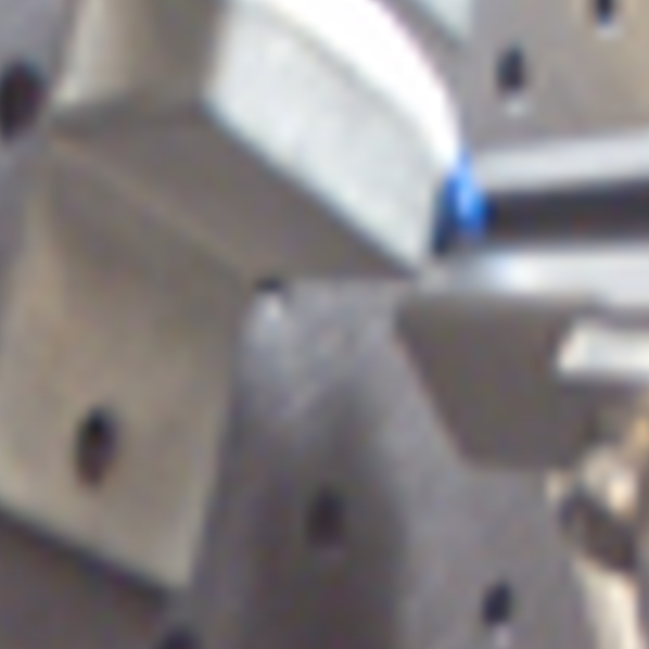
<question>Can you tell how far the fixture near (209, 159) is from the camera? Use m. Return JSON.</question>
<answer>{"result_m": 0.122}</answer>
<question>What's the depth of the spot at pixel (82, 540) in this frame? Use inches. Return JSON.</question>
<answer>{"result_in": 5.2}</answer>
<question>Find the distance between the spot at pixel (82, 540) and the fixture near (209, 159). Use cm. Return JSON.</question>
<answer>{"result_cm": 3.3}</answer>
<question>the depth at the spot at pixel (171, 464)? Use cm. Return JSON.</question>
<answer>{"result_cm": 14.1}</answer>
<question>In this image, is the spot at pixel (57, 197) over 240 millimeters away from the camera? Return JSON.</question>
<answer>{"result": false}</answer>
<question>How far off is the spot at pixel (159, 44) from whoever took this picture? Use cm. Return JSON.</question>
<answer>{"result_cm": 12.2}</answer>
